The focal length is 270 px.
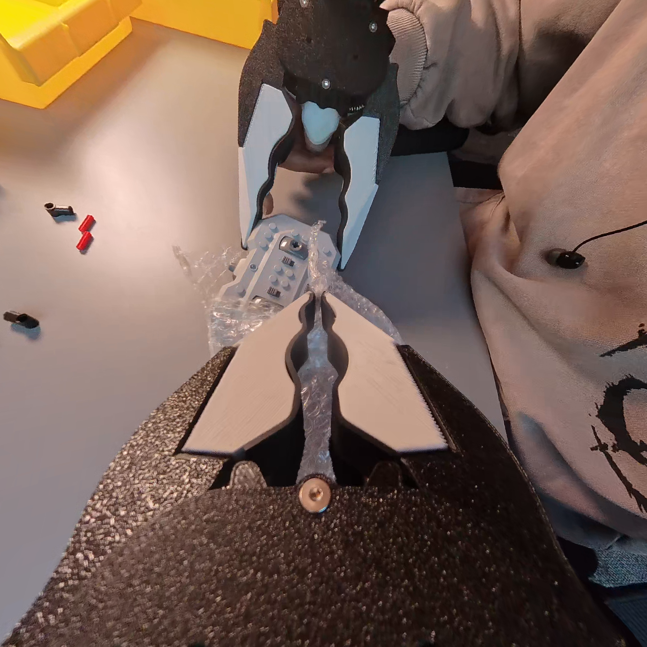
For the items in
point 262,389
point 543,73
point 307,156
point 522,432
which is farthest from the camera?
point 543,73

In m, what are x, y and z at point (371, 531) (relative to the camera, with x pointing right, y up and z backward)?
(0.008, -0.036, -0.047)

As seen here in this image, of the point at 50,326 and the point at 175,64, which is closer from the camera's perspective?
the point at 50,326

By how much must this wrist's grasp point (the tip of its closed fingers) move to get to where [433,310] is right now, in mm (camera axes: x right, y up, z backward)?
(97, -3, -87)

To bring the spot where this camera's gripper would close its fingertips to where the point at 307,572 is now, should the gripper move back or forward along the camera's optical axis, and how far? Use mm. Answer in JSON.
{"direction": "back", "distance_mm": 110}

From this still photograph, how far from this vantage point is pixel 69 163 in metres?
0.240

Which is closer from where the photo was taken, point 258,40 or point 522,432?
point 258,40

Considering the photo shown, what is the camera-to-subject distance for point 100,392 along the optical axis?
16.9 centimetres

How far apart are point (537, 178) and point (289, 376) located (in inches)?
10.45

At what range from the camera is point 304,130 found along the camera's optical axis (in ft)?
0.719

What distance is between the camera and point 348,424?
7.0cm

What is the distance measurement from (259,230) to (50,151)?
0.748 feet

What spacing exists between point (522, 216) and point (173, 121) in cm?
35.4

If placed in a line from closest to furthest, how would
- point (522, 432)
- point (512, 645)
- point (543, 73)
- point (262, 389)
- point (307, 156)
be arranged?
point (512, 645) → point (262, 389) → point (522, 432) → point (307, 156) → point (543, 73)

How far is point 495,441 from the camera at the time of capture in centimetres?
6.6

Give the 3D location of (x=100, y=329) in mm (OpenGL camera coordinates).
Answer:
(-152, -4, -185)

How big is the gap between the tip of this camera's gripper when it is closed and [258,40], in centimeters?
16.5

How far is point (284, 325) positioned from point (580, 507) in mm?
263

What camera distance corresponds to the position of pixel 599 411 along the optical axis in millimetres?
176

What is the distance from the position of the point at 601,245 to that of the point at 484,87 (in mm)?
227

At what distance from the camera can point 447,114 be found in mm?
314

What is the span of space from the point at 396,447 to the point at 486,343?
8.06 inches

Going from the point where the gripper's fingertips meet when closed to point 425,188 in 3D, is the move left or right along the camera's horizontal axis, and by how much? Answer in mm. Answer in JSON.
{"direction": "right", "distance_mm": 116}

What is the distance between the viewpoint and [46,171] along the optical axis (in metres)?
0.233

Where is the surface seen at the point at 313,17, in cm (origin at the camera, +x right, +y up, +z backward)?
(-0.6, 18.5, -16.4)

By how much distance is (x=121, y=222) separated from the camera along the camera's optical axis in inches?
8.82

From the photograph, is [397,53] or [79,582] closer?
[79,582]
